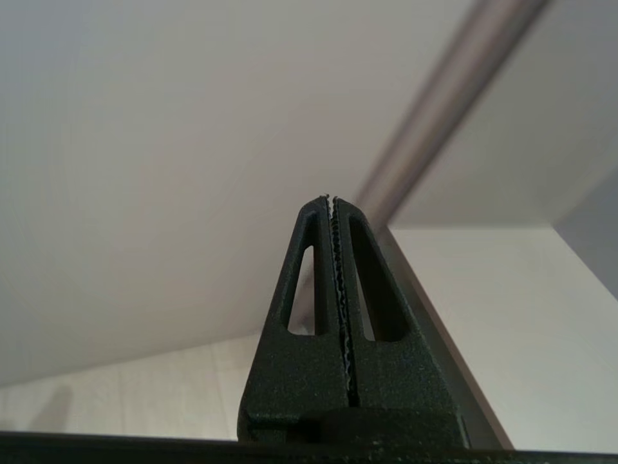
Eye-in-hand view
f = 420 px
The spot at pixel column 416, row 141 lies at roughly 61.2 centimeters from the camera.
Taking depth into account, the spot at pixel column 60, row 295 and the spot at pixel column 37, row 408 are 27.3 centimeters apart.
In this image, the depth of the spot at pixel column 42, row 303 is roughly 58.2 centimeters.
Straight-line distance, the spot at pixel column 416, row 141 to the spot at pixel column 42, row 303: 59.3 centimeters.
